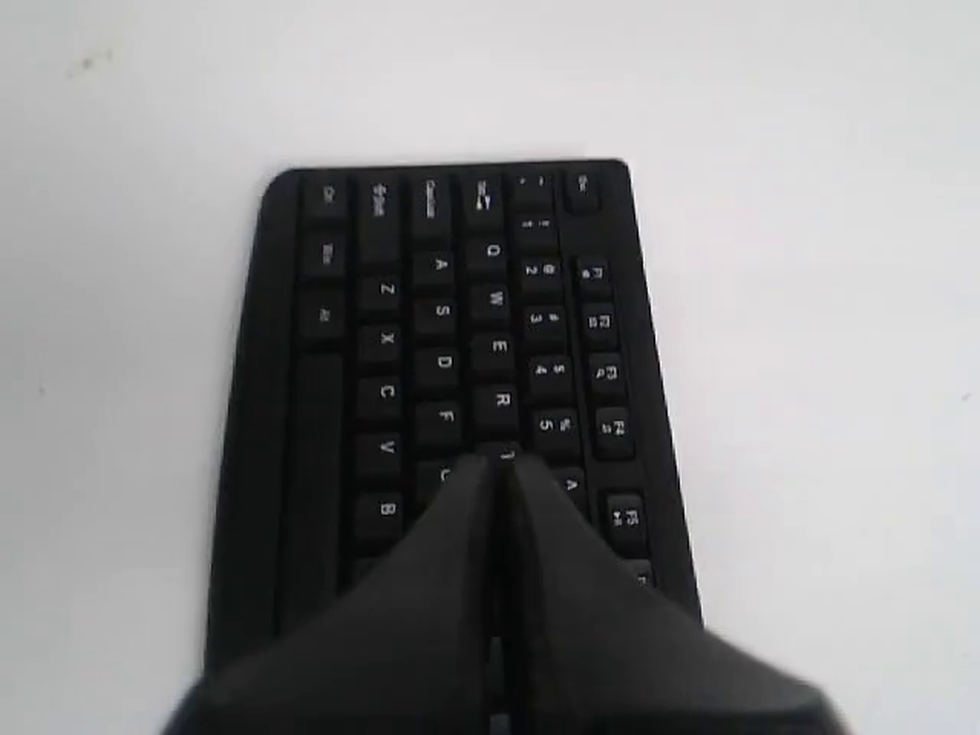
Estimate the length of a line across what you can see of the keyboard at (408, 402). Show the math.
Real size: about 14.5 cm
Edges: (226, 423), (659, 375)
Size in the image = sqrt((659 - 226)^2 + (423 - 375)^2) = 436 px
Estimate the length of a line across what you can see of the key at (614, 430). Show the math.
Real size: about 1.6 cm
Edges: (614, 408), (614, 458)
Size in the image = 458 - 408 = 50 px
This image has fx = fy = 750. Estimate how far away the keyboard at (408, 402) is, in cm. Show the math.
Depth = focal length * real size / size in the image = 750 * 14.5 / 436 = 24.9 cm
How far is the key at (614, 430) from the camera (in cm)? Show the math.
Depth = focal length * real size / size in the image = 750 * 1.6 / 50 = 24.0 cm
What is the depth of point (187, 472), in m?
0.252
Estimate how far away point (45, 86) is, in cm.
31.4
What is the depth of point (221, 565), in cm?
23.0
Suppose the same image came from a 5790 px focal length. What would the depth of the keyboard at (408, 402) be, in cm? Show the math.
Depth = focal length * real size / size in the image = 5790 * 14.5 / 436 = 192.6 cm
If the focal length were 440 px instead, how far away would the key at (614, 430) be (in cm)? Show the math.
Depth = focal length * real size / size in the image = 440 * 1.6 / 50 = 14.1 cm
